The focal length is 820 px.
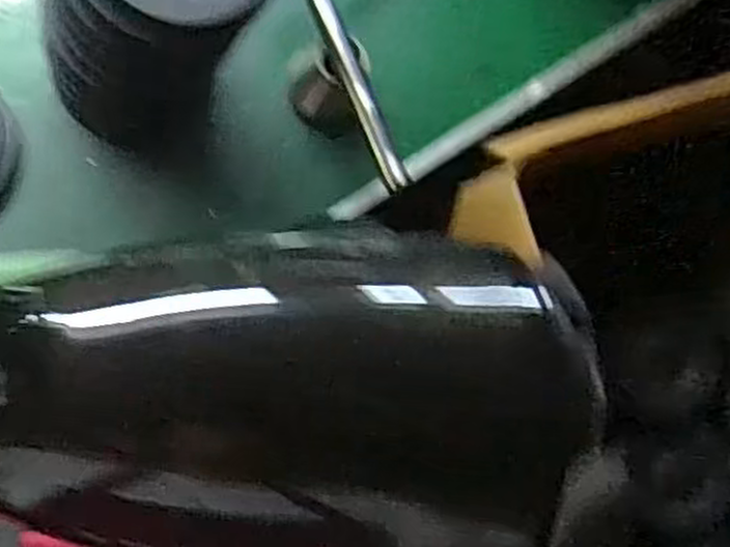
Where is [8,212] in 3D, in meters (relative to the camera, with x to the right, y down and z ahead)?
(-0.266, -0.045, 0.570)

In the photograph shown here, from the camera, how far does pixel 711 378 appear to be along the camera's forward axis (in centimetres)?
92.3

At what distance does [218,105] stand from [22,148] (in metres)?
0.15

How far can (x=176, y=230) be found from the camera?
1.998ft

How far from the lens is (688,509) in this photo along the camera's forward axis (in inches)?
36.23

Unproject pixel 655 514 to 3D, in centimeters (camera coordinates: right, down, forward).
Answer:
(29.6, 25.7, 93.4)

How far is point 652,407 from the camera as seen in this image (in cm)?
95.5

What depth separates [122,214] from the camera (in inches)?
23.54

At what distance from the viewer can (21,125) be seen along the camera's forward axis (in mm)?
569

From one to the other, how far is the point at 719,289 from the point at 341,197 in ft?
1.52

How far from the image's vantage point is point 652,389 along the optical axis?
0.95 m

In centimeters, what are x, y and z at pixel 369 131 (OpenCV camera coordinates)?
(-0.1, -10.0, 59.2)

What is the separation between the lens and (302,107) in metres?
0.65

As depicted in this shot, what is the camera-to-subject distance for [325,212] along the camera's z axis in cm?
64.5
